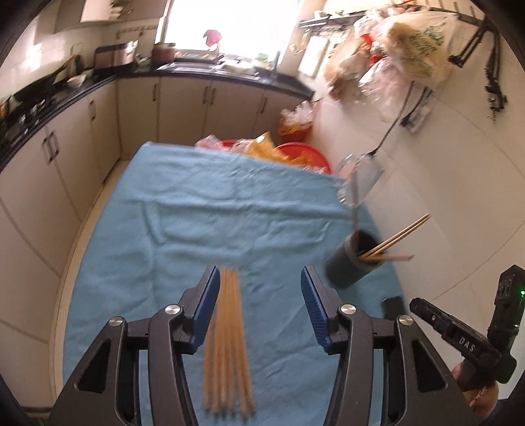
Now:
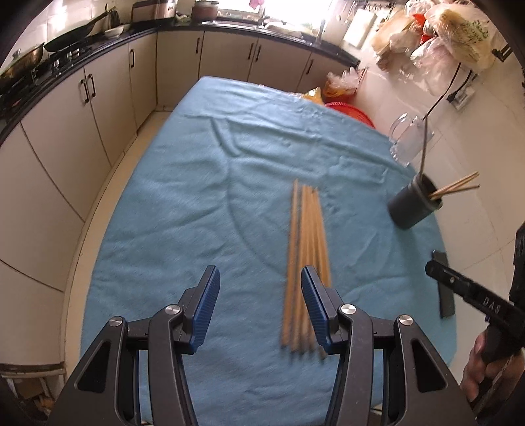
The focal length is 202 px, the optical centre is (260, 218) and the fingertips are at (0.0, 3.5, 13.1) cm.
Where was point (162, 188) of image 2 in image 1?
[103, 281]
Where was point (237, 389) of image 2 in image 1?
out of view
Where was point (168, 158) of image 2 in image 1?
[106, 250]
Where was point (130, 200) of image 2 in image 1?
[81, 292]
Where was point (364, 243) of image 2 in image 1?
[289, 316]
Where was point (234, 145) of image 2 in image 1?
[160, 232]
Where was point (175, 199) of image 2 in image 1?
[113, 291]
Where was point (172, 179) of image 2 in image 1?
[110, 272]
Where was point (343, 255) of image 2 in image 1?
[263, 332]
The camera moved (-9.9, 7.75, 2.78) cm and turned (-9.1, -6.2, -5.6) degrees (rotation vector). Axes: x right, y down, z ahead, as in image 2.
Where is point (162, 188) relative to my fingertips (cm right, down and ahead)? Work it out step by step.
In image 1: (103, 281)
Lens distortion: too large to triangulate
Depth ≈ 24.7 cm
Right of the camera ≈ -13.2 cm
Down from the camera ≈ -4.1 cm
From the fingertips = (right, down, depth) − fingertips = (-13.2, -4.1, 24.7) − (0.0, 3.5, 13.1) = (-13.2, -7.6, 11.6) cm
Between the fingers? no
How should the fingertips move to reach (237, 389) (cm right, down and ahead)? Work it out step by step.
In image 1: out of view, so can't triangulate
Depth ≈ 15.1 cm
Right of the camera ≈ -2.4 cm
Down from the camera ≈ 17.6 cm
From the fingertips = (right, down, depth) − fingertips = (-2.4, 17.6, 15.1) − (0.0, 3.5, 13.1) = (-2.4, 14.1, 2.0) cm
Between the fingers? no
